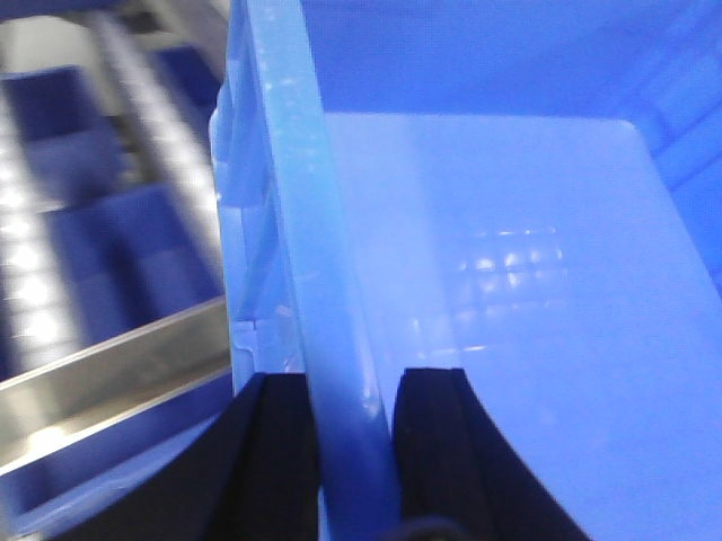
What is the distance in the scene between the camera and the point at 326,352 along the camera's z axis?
11.3 cm

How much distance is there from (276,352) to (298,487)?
0.110 m

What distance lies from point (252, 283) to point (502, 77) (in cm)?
21.0

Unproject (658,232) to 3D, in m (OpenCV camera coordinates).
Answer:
(0.209, -0.008, 0.378)

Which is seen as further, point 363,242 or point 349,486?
point 363,242

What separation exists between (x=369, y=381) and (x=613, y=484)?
0.236m

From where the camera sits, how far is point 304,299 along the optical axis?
0.350 ft

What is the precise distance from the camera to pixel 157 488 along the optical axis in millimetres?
72

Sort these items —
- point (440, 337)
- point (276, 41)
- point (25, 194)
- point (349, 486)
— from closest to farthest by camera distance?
point (349, 486) → point (276, 41) → point (440, 337) → point (25, 194)

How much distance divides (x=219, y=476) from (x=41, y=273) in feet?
1.350

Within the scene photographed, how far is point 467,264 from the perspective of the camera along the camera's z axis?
0.324m

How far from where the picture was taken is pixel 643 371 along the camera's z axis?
321 millimetres

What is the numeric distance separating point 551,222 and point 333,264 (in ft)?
0.913

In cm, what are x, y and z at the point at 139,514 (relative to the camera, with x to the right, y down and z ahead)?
(-2.5, 3.2, 6.7)

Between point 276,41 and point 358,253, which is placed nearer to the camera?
point 276,41

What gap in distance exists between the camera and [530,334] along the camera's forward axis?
310 mm

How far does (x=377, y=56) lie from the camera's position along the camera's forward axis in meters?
0.298

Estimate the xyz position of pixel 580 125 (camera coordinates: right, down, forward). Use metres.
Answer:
(0.155, -0.080, 0.374)

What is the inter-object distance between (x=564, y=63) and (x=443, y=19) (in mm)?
83

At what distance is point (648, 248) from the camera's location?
36.3 centimetres

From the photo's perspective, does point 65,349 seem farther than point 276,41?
Yes

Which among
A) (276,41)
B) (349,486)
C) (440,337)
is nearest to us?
(349,486)

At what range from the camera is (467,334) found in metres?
0.301
